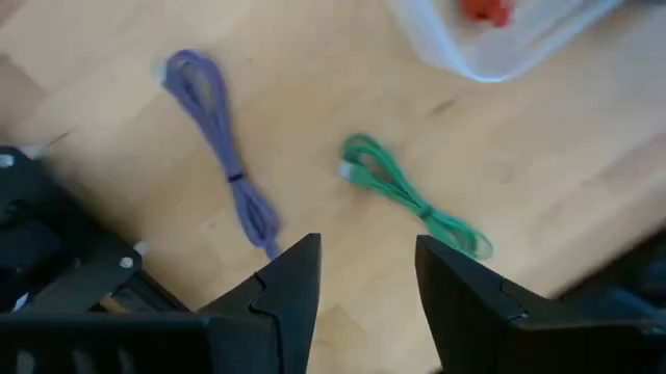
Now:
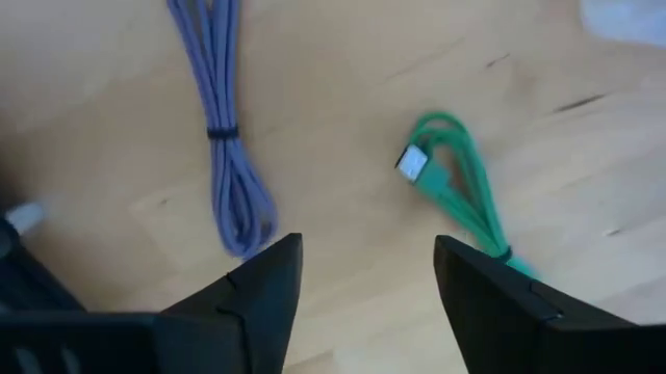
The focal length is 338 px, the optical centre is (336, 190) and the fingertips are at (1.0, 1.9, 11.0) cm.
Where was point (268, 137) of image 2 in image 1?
[261, 173]
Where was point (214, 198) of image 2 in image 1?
[239, 216]
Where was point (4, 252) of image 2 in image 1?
[138, 268]
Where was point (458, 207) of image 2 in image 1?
[385, 188]
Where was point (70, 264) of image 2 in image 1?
[168, 274]
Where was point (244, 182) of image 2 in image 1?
[254, 203]
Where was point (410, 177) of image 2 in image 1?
[347, 177]
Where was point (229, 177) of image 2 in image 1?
[245, 202]
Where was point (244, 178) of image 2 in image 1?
[253, 201]
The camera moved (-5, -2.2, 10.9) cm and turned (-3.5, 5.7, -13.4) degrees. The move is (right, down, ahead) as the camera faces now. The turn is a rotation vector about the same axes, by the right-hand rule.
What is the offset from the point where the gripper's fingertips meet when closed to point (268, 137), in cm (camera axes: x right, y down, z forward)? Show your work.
Match in image 1: (261, 173)
Lens distortion: small
With the camera's turn undone = (261, 173) rotated by (3.5, -5.7, 13.4) degrees = (233, 130)
Disparity in x = 233 − 268 = -35 px
Pixels from centre = 233 − 336 = -103 px
Depth = (focal length × move right − pixels from centre × move ahead) / disparity = (338 × (-5) − (-103) × 10.9) / (-35) = (-1690 − (-1122.7)) / (-35) = -567.3 / (-35) = 16.2 cm
Right of the camera = (x − centre x) × depth / focal length = (268 − 336) × 16.2 / 338 = -3.3 cm
Down from the camera = (y − centre y) × depth / focal length = (137 − 190) × 16.2 / 338 = -2.5 cm
Offset = (right, down, depth) − fingertips = (-3.3, -2.5, 16.2) − (1.0, 1.9, 11.0) = (-4.3, -4.4, 5.2) cm
Would the fingertips close on that exact spot? no
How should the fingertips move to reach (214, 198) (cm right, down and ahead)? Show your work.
Match in image 1: (239, 216)
Lens distortion: small
With the camera's turn undone = (239, 216) rotated by (3.5, -5.7, 13.4) degrees = (201, 168)
Disparity in y = 168 − 198 = -30 px
Pixels from centre = 168 − 190 = -22 px
Depth = (focal length × move down − pixels from centre × move ahead) / disparity = (338 × (-2.2) − (-22) × 10.9) / (-30) = (-743.6 − (-239.8)) / (-30) = -503.8 / (-30) = 16.8 cm
Right of the camera = (x − centre x) × depth / focal length = (214 − 336) × 16.8 / 338 = -6.1 cm
Down from the camera = (y − centre y) × depth / focal length = (198 − 190) × 16.8 / 338 = 0.4 cm
Offset = (right, down, depth) − fingertips = (-6.1, 0.4, 16.8) − (1.0, 1.9, 11.0) = (-7.1, -1.5, 5.8) cm
Would the fingertips close on that exact spot? no
